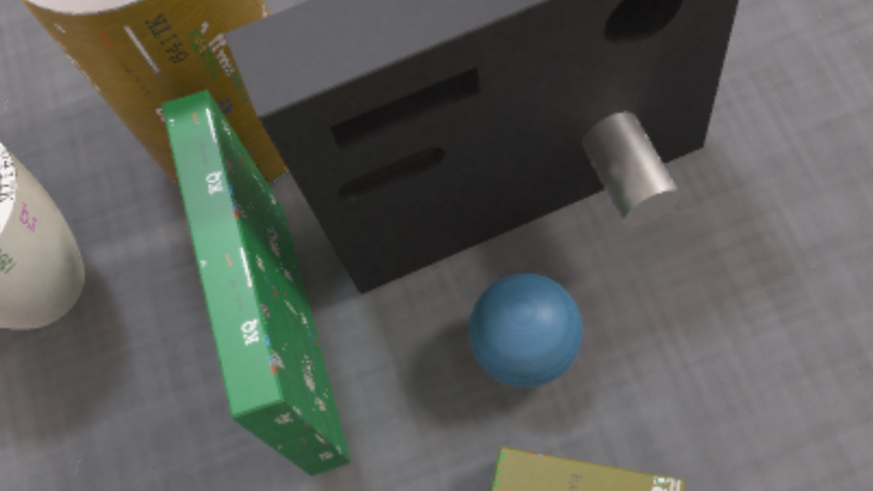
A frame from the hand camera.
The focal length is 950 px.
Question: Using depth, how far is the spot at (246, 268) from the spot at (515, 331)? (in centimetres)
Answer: 8.8

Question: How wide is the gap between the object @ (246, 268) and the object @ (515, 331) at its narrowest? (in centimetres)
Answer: 5.3

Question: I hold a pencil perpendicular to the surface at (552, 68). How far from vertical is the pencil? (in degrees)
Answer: 90

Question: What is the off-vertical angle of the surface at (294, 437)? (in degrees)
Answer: 0

